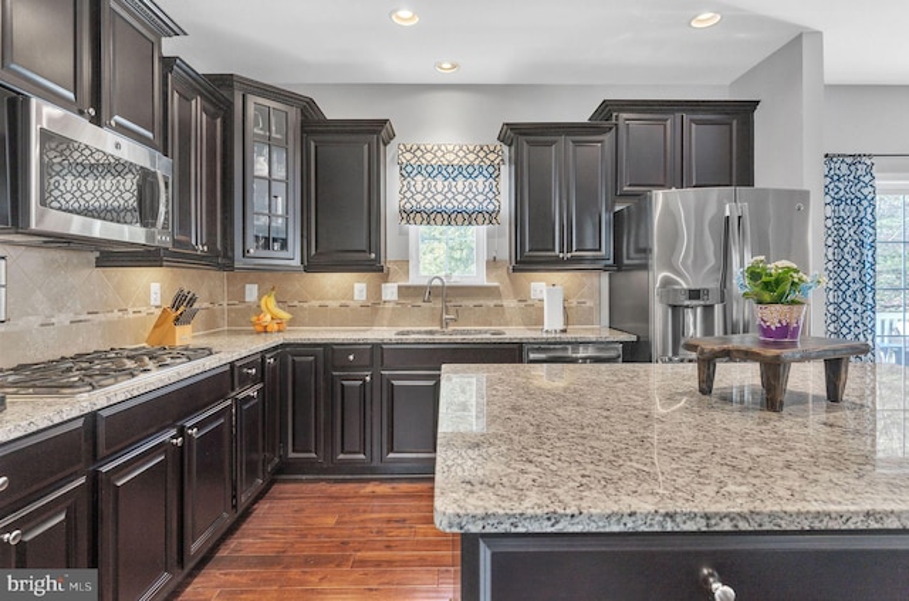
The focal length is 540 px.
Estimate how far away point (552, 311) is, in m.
3.652
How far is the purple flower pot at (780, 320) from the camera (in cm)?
136.3
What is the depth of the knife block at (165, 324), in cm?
271.1
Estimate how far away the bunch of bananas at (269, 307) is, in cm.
362.5
